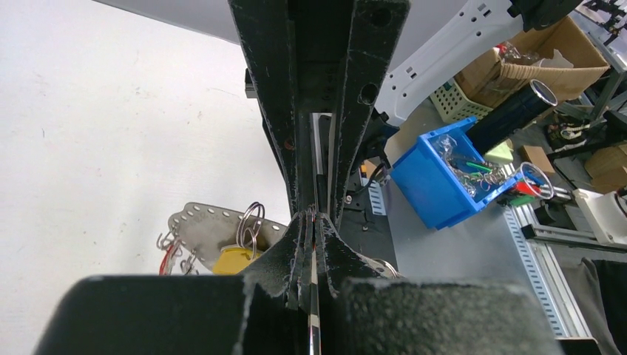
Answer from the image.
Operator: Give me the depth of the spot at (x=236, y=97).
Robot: approximately 560 mm
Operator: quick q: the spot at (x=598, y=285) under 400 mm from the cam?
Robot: no
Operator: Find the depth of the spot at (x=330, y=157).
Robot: approximately 165 mm
